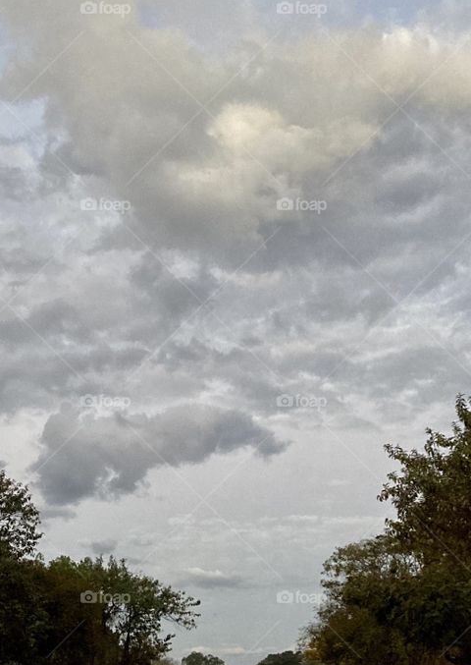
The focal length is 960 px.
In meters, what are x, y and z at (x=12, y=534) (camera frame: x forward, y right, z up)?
(26.86, -6.24, -5.68)

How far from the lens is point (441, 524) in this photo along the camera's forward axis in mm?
28378

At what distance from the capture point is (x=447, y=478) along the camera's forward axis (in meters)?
26.0

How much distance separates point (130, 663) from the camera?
142ft

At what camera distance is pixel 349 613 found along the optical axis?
58582 millimetres

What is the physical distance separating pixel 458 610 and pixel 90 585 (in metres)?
14.0

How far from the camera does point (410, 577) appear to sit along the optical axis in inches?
1409

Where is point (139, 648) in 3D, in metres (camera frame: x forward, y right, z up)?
(43.27, -4.33, -14.35)

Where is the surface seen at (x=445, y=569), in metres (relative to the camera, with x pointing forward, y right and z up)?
(31.61, 7.02, -7.90)

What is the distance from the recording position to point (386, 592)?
35.9m

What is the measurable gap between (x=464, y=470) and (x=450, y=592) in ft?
29.5

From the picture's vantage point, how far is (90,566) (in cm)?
4168

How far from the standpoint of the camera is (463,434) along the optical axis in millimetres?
25975

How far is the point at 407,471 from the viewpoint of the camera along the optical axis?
28.3m
